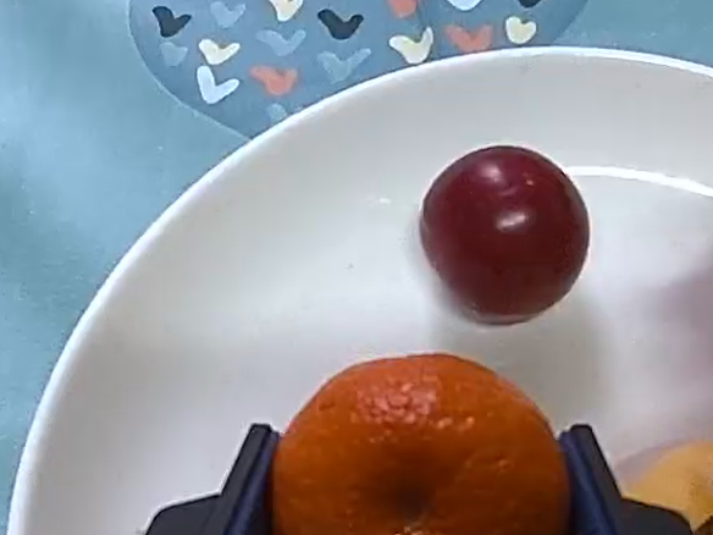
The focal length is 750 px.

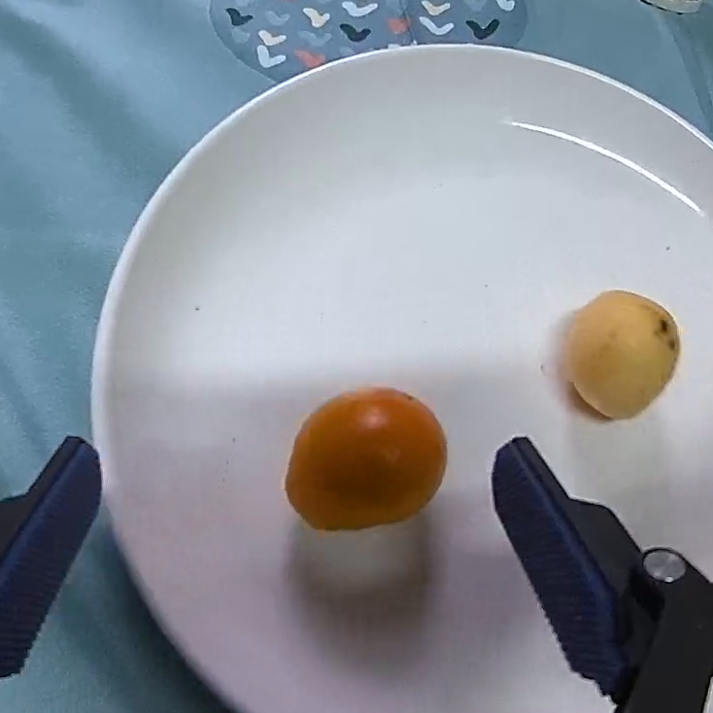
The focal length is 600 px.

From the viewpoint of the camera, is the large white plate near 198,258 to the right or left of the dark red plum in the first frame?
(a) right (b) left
b
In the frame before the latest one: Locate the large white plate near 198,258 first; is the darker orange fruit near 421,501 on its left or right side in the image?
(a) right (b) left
a
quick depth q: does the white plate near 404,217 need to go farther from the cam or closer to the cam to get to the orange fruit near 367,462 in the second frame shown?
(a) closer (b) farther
a
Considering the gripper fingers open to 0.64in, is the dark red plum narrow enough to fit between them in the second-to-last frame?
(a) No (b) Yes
a
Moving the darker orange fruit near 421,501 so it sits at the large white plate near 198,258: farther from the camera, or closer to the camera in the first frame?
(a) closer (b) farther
b
